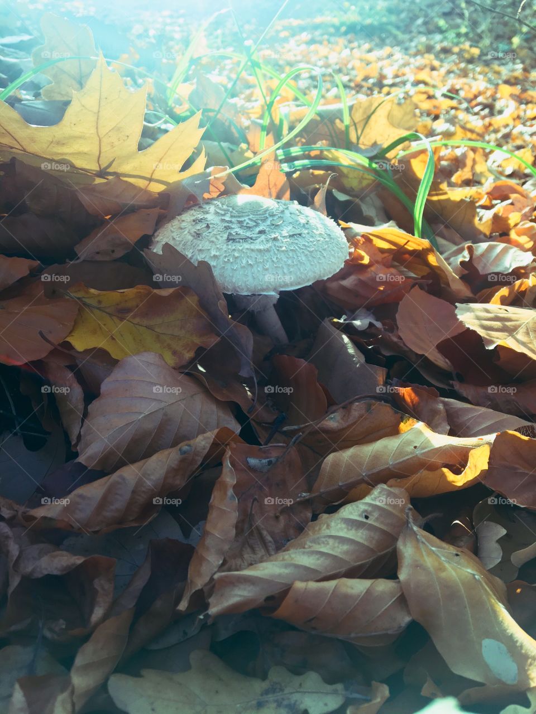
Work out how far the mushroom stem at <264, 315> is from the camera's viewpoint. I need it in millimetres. Roughly 359 millimetres.
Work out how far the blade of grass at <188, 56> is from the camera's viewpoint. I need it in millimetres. Roughly 454 millimetres.
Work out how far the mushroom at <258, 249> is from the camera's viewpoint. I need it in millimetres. Roughly 323 millimetres.
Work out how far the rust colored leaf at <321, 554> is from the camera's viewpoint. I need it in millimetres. Roughly 252 millimetres.
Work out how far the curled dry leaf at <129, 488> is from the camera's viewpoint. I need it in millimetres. Roughly 268 millimetres.
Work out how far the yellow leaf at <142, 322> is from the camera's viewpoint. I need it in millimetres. Roughly 312 millimetres.
